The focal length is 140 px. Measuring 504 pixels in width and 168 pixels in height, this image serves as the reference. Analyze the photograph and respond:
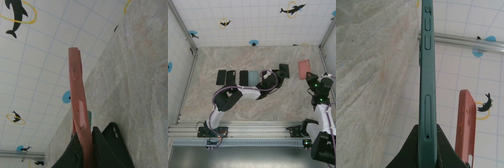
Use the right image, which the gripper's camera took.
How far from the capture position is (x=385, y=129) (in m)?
0.407

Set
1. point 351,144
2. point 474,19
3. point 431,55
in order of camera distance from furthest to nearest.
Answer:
point 474,19, point 351,144, point 431,55

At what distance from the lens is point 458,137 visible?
18.2cm

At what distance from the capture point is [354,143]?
260mm

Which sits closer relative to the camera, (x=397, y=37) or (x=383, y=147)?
(x=397, y=37)

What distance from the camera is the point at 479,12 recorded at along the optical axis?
0.472 meters

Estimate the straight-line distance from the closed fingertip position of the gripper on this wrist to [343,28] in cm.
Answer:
17.4

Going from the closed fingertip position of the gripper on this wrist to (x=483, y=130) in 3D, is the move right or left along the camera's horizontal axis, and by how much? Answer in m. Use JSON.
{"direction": "right", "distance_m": 0.226}

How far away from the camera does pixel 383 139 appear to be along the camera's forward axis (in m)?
0.399

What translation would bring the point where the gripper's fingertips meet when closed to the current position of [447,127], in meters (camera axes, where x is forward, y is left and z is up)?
(0.406, -0.096, -0.126)

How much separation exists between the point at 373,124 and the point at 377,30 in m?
0.205

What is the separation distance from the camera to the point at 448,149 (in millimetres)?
61

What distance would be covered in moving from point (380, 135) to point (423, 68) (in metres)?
0.348

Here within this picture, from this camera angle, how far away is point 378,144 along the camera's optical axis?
0.374m

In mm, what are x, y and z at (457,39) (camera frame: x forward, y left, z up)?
(597, -164, 195)

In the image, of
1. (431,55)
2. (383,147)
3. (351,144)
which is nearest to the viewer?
(431,55)

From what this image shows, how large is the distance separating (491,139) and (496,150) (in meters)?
0.036

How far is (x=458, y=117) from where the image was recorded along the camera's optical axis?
191mm

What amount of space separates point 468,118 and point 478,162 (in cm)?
34.6

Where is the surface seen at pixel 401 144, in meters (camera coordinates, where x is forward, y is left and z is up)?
(0.492, 0.065, -0.218)

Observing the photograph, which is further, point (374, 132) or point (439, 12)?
point (439, 12)

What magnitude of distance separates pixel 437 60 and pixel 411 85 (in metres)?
0.161

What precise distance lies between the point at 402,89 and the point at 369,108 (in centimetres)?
28.4

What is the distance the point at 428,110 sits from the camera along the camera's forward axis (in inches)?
2.86

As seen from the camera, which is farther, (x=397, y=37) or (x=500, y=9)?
(x=500, y=9)

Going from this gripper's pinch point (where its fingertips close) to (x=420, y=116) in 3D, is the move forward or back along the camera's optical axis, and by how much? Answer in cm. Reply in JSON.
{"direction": "back", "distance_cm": 2.3}

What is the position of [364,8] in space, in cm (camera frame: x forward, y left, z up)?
(21.6, 8.7, 11.8)
